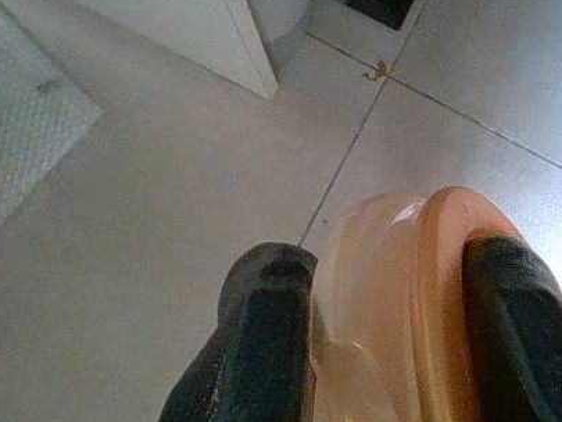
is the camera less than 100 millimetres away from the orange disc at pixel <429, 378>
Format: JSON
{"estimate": true}

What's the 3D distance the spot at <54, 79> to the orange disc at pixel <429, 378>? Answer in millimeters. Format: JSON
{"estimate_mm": 738}

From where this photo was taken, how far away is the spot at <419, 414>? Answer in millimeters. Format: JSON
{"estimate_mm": 61}

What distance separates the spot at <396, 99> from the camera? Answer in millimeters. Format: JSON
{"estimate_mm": 693}

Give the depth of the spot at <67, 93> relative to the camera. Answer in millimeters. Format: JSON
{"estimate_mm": 718}

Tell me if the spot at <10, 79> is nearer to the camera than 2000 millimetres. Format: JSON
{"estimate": true}

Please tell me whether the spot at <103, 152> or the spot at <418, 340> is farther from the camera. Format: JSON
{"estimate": "spot at <103, 152>"}

